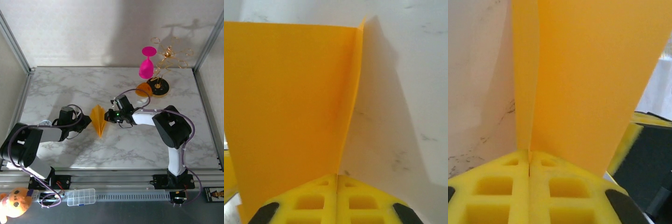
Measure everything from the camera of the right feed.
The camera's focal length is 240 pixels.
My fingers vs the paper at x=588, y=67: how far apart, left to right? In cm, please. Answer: right: 2.8
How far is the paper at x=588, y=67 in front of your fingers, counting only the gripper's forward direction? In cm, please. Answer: 3.6
